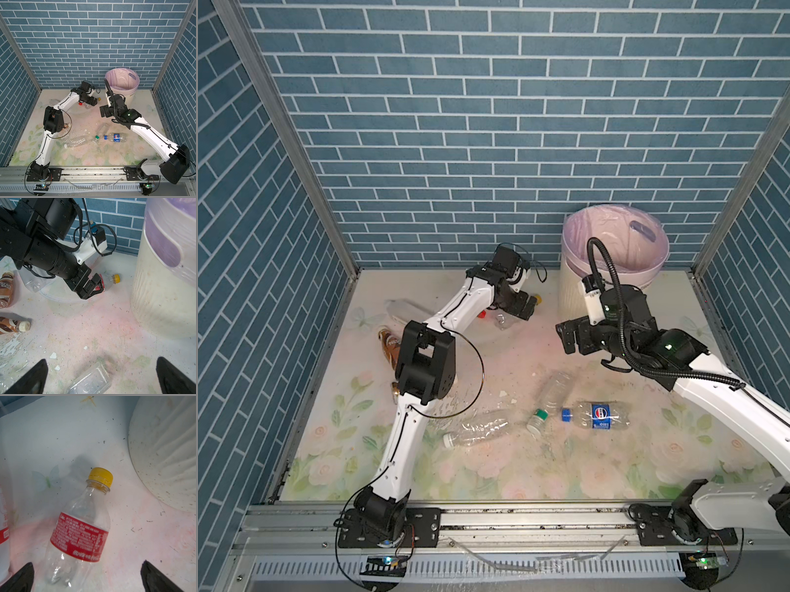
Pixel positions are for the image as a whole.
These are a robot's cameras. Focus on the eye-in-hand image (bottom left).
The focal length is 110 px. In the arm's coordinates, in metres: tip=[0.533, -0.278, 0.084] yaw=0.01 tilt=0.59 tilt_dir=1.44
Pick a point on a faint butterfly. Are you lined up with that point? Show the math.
Faint butterfly: at (46, 479)
Where the gripper would land: (86, 558)
Offset right in the image ≈ -0.056 m
Offset up in the image ≈ 0.090 m
Image right, in the arm's axes = (cos(yaw), sin(yaw)) = (cos(0.01), sin(0.01)) = (1.000, 0.010)
Image up, in the arm's axes = (-sin(yaw), cos(yaw)) = (-0.010, 1.000)
Move = offset right × image right + offset up × image up = -0.056 × (1.000, 0.010) + 0.090 × (-0.010, 1.000) = (-0.057, 0.089) m
Goal = tip + move = (0.533, -0.278) + (-0.057, 0.089) = (0.476, -0.189) m
Length of the move = √((-0.057)² + 0.089²) = 0.106 m
Lined up (within 0.02 m)? 0.106 ≥ 0.02, so no
